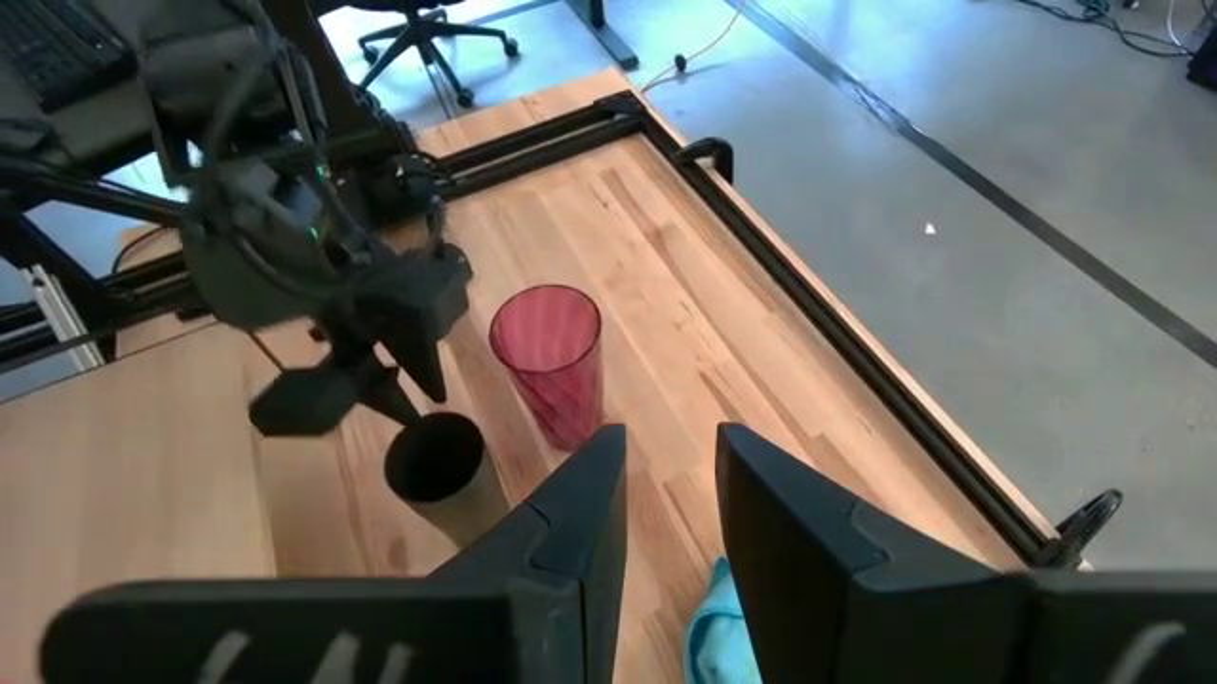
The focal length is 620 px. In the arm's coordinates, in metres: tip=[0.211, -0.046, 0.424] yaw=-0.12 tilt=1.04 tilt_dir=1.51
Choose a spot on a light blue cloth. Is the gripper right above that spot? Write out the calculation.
Light blue cloth: at (712, 646)
Spot straight below the gripper: below the image
Error right in the image ≈ 0.018 m
Error up in the image ≈ 0.054 m
Image right, in the arm's axes = (cos(yaw), sin(yaw)) = (cos(-0.12), sin(-0.12)) = (0.993, -0.120)
Image up, in the arm's axes = (-sin(yaw), cos(yaw)) = (0.120, 0.993)
Move = error right × image right + error up × image up = 0.018 × (0.993, -0.120) + 0.054 × (0.120, 0.993) = (0.024, 0.051) m
Target = tip + move = (0.211, -0.046) + (0.024, 0.051) = (0.235, 0.005) m
Length of the move = √(0.024² + 0.051²) = 0.056 m
Lined up (within 0.02 m)? 0.056 ≥ 0.02, so no
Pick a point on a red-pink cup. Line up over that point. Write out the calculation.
Red-pink cup: at (546, 322)
Spot straight below the gripper: below the image
Error right in the image ≈ -0.104 m
Error up in the image ≈ 0.297 m
Image right, in the arm's axes = (cos(yaw), sin(yaw)) = (cos(-0.12), sin(-0.12)) = (0.993, -0.120)
Image up, in the arm's axes = (-sin(yaw), cos(yaw)) = (0.120, 0.993)
Move = error right × image right + error up × image up = -0.104 × (0.993, -0.120) + 0.297 × (0.120, 0.993) = (-0.068, 0.307) m
Target = tip + move = (0.211, -0.046) + (-0.068, 0.307) = (0.143, 0.261) m
Length of the move = √((-0.068)² + 0.307²) = 0.314 m
Lined up before the move (within 0.02 m)? 0.314 ≥ 0.02, so no
